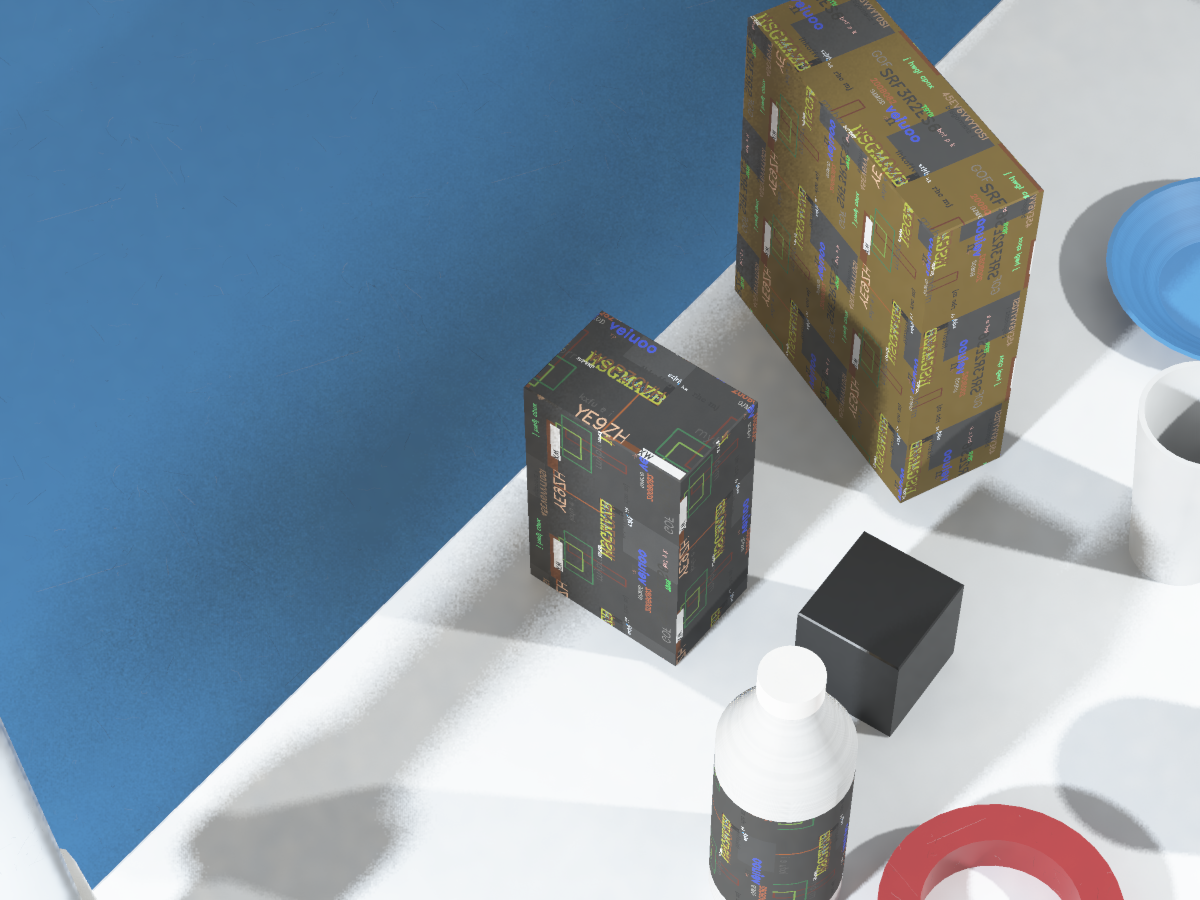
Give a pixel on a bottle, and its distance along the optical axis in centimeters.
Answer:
(782,785), 130.4 centimeters

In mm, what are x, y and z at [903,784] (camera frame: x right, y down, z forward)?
(148, 164, 1454)

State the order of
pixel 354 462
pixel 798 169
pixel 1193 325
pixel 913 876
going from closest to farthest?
pixel 913 876
pixel 798 169
pixel 1193 325
pixel 354 462

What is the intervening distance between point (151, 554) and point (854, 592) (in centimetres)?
103.9

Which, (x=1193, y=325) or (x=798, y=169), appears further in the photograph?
(x=1193, y=325)

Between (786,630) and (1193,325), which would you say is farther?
(1193,325)

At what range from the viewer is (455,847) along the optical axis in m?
1.434

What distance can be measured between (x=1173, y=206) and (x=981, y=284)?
0.265 m

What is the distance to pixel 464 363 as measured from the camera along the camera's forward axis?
2.492 metres

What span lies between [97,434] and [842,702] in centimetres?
111.7

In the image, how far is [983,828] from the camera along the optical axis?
141.1 centimetres

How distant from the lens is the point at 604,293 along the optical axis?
2539 millimetres

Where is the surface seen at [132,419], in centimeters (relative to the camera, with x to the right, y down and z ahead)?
(-38.6, -2.5, 245.6)

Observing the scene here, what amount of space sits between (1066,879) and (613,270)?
122.7 cm

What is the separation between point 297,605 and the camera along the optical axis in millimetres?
2341

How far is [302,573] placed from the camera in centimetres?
236.0

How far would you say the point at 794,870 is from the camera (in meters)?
1.355

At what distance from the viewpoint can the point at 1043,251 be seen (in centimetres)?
166.8
